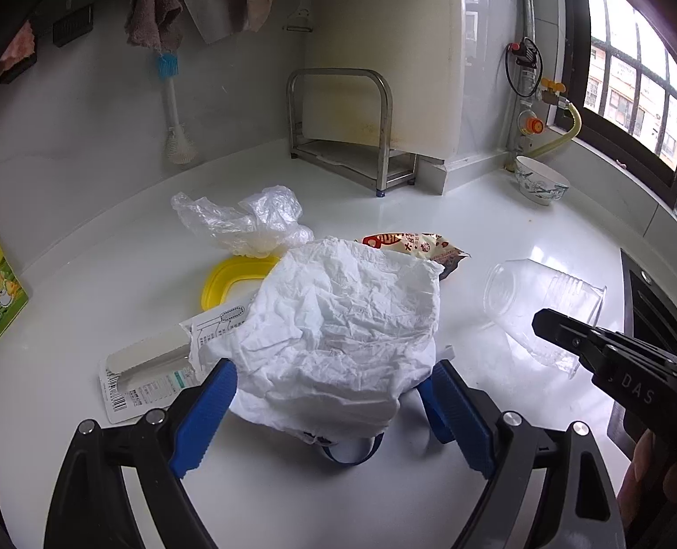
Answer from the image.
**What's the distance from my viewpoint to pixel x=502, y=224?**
around 32.2 cm

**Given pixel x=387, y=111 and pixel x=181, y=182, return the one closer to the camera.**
pixel x=387, y=111

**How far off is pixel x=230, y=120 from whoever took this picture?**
around 35.7 cm

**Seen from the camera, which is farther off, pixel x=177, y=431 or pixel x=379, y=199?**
pixel x=379, y=199

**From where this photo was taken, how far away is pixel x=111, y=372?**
around 14.3 cm

